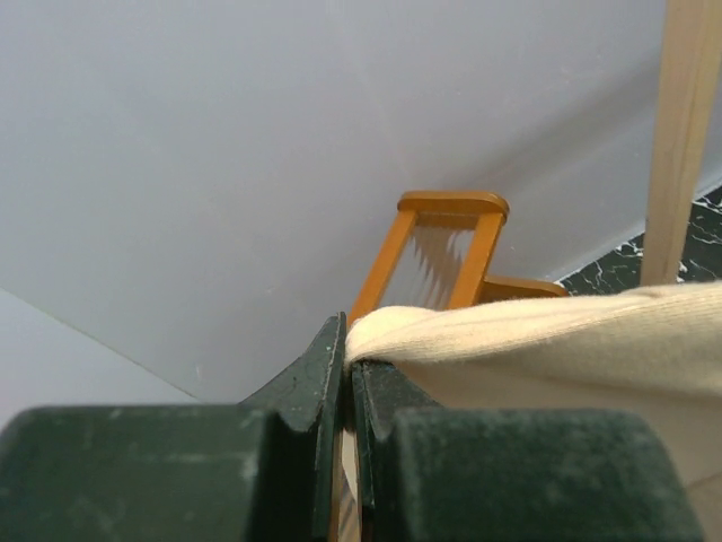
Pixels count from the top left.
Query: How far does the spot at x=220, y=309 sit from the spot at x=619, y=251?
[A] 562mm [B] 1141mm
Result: A
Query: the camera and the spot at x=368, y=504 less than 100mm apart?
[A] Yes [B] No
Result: A
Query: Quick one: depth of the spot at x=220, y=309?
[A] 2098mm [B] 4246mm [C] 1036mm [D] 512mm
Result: D
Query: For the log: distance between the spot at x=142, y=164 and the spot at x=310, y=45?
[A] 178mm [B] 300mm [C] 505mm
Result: A
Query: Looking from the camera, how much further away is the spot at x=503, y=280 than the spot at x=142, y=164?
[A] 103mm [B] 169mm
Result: A
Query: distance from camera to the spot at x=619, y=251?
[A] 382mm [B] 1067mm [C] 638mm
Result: C
